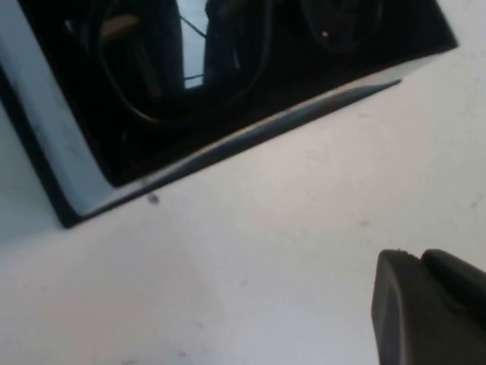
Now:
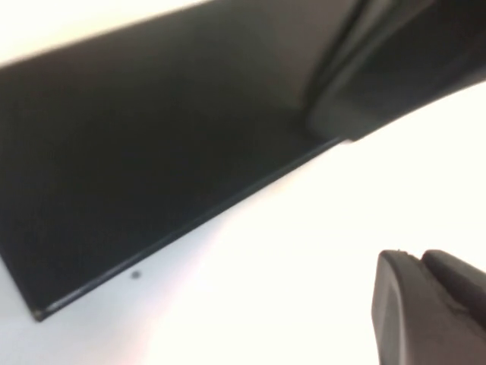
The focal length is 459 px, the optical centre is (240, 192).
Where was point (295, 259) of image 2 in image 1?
[307, 224]
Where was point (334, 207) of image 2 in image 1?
[354, 182]
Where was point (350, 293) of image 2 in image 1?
[354, 275]
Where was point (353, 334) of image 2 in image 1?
[350, 319]
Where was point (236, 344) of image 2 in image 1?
[232, 297]
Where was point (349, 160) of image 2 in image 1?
[376, 139]
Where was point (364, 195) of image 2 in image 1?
[384, 179]
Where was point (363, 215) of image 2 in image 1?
[380, 199]
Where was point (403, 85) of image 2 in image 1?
out of view
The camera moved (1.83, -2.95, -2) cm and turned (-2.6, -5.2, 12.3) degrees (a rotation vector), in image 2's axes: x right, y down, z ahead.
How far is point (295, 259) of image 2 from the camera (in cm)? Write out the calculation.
Same point in image 1: (307, 224)
Lens distortion: small
With the camera's turn undone = (307, 224) rotated by (2.6, 5.2, -12.3) degrees = (353, 184)
Disparity in y = 184 - 259 = -75 px
Pixels from centre = 184 - 192 = -8 px
Depth = (focal length * move down - pixels from centre * move ahead) / disparity = (459 * (-2.95) - (-8) * (-2)) / (-75) = (-1354.05 - 16) / (-75) = -1370.05 / (-75) = 18.3 cm
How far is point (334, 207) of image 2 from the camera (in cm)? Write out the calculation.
Same point in image 1: (354, 182)
Lens distortion: small
With the camera's turn undone = (354, 182) rotated by (2.6, 5.2, -12.3) degrees = (392, 131)
Disparity in y = 131 - 207 = -76 px
Pixels from centre = 131 - 192 = -61 px
Depth = (focal length * move down - pixels from centre * move ahead) / disparity = (459 * (-2.95) - (-61) * (-2)) / (-76) = (-1354.05 - 122) / (-76) = -1476.05 / (-76) = 19.4 cm
